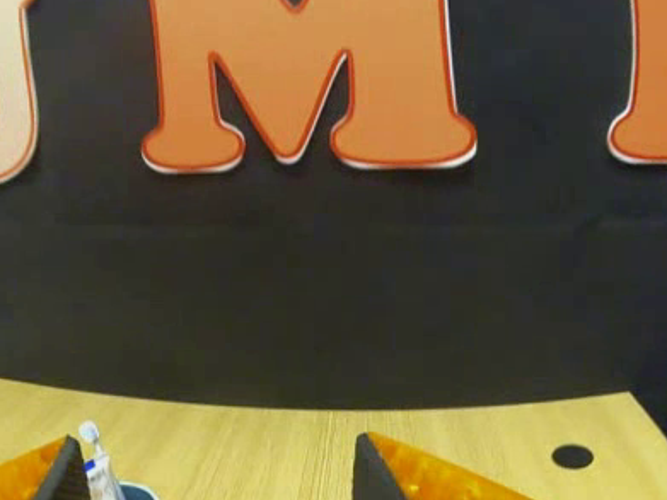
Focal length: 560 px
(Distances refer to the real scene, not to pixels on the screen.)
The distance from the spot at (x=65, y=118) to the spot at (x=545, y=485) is 72.8 cm.
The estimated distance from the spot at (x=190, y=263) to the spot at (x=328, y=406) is 26.7 cm.
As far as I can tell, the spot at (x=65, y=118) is 56.1 cm from the camera.
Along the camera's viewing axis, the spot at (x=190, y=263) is 60.6 cm out.
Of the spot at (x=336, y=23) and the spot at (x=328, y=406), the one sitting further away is the spot at (x=328, y=406).
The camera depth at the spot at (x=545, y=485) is 53.1 cm.
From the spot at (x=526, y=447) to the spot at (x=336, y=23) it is 57.9 cm.
